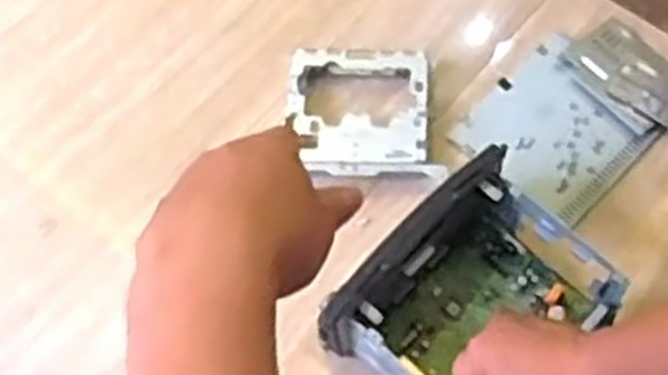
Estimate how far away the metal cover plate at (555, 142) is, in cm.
99.2
